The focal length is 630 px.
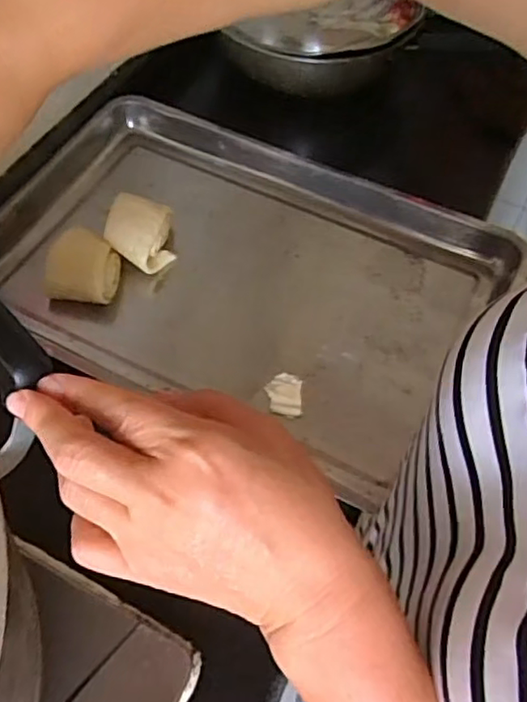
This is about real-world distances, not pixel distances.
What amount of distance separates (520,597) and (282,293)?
55.0 centimetres

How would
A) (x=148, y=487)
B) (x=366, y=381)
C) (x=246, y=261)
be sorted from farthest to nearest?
1. (x=246, y=261)
2. (x=366, y=381)
3. (x=148, y=487)

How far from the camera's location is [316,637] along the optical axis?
0.268 meters

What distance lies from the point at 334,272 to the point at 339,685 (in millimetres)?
570

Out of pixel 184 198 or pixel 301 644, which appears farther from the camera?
pixel 184 198

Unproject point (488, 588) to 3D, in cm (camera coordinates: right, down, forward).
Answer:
(9.3, 9.8, 26.8)

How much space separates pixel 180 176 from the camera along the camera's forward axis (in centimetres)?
84.8

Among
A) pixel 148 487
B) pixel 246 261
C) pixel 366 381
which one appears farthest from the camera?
pixel 246 261

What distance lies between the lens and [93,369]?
0.659m

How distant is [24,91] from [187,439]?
170mm

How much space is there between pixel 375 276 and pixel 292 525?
0.548 m

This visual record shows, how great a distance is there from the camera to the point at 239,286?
77.6 centimetres

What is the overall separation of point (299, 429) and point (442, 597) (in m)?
0.367

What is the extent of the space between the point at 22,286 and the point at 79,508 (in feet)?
1.735

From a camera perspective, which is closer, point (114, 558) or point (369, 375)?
point (114, 558)

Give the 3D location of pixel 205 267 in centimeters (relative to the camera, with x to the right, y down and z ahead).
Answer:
(-7.3, -10.5, 78.6)

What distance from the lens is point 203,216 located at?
2.694 feet

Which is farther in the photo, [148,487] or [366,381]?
[366,381]

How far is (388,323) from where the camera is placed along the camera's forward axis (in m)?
0.738

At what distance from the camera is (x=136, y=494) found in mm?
265

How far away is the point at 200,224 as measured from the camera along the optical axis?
2.674 feet

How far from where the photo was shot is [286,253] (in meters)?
0.800

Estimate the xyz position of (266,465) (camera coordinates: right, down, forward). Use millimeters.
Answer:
(1, 49, 274)
